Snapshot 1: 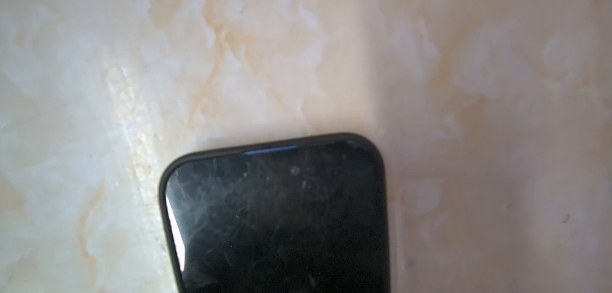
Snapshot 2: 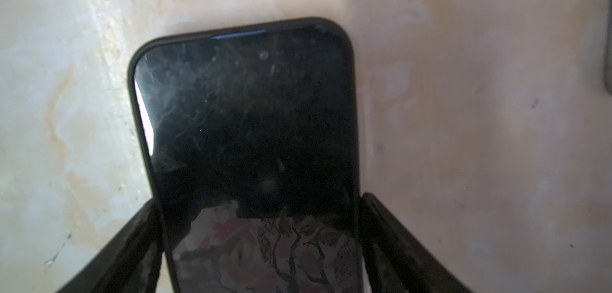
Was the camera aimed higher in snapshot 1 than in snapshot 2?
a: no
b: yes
b: yes
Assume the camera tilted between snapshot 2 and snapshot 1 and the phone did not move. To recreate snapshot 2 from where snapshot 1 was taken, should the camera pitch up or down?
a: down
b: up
a: down
